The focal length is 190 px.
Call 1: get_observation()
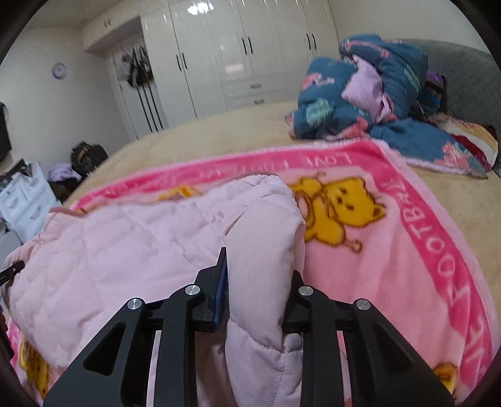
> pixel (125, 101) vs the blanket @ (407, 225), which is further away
Looks like pixel (125, 101).
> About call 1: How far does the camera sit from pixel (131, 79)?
82.4 in from the camera.
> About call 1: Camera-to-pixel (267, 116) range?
I'd estimate 38.1 in.
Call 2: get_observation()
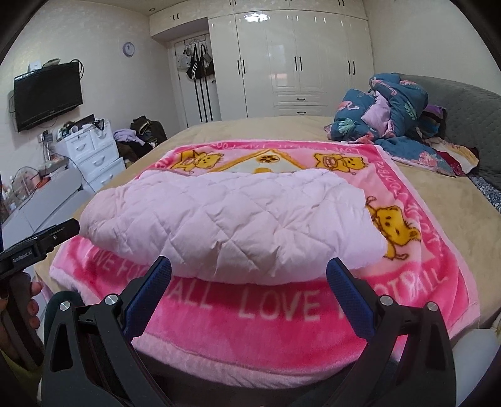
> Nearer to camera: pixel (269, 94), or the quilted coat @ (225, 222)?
The quilted coat @ (225, 222) is nearer the lens.
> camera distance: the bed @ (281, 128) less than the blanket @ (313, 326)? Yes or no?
No
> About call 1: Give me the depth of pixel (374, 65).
Around 19.5 in.
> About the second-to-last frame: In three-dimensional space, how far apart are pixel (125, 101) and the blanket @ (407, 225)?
Just about 141.6 in.
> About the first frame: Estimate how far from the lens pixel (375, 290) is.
Close to 6.5 in.
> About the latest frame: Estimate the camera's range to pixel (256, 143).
That's 35.3 in.
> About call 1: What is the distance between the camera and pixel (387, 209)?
It's about 9.6 in away.
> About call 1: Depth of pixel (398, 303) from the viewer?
I'd estimate 5.6 in.
